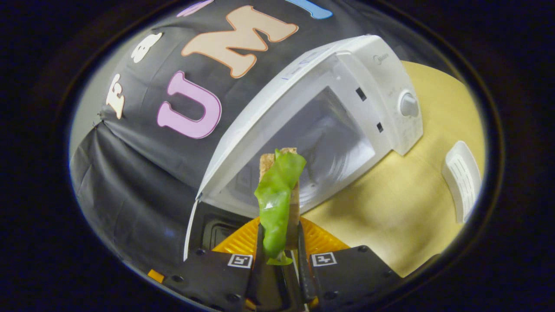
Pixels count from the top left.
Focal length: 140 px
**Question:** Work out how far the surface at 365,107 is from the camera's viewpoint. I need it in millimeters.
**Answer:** 151mm.

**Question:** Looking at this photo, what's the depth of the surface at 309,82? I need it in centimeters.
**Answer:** 12.9cm.

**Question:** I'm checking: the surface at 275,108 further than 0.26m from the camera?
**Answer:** No.

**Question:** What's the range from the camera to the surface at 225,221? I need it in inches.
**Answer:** 8.8in.

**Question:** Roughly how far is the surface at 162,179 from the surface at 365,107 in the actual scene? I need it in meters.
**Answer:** 0.898m.

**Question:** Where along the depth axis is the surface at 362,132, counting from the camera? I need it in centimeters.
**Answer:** 19.0cm.

